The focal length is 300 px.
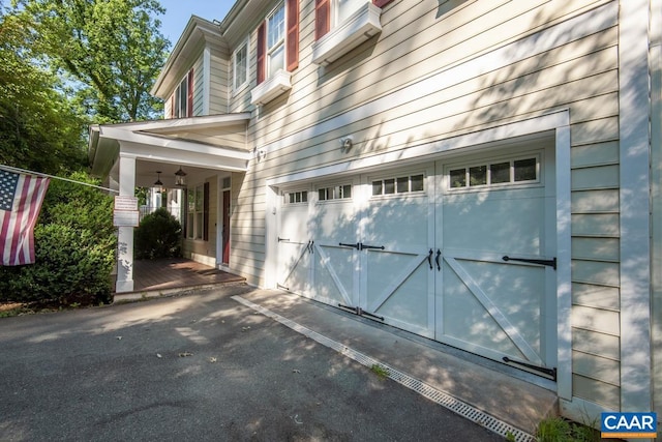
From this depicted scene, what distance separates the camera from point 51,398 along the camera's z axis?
2.43 m

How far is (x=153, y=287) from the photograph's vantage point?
19.1ft

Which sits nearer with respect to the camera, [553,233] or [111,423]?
[111,423]

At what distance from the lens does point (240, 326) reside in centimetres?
413

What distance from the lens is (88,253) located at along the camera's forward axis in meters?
4.95

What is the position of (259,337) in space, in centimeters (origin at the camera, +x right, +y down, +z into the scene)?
(-88, 144, 374)

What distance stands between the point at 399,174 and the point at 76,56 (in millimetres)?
18641

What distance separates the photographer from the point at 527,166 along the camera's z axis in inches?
111

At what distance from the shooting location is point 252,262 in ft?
21.7

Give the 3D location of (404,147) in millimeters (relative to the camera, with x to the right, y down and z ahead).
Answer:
(871, -865, 3580)

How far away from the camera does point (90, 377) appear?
2.76 meters

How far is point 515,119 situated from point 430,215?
4.19ft

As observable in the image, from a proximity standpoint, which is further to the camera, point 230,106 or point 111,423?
point 230,106

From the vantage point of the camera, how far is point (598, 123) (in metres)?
2.24

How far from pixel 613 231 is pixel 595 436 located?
143 cm

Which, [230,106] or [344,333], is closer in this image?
[344,333]

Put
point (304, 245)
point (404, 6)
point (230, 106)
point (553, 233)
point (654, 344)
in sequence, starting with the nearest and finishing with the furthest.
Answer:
1. point (654, 344)
2. point (553, 233)
3. point (404, 6)
4. point (304, 245)
5. point (230, 106)

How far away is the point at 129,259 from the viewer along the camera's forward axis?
17.5 feet

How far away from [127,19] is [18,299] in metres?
17.0

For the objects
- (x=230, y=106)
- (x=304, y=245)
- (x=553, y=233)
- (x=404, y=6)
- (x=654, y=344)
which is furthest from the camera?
(x=230, y=106)

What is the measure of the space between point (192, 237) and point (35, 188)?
5881mm

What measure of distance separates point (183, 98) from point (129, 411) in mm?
9793

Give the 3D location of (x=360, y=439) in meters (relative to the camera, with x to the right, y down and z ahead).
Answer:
(0.20, 1.46, 2.03)
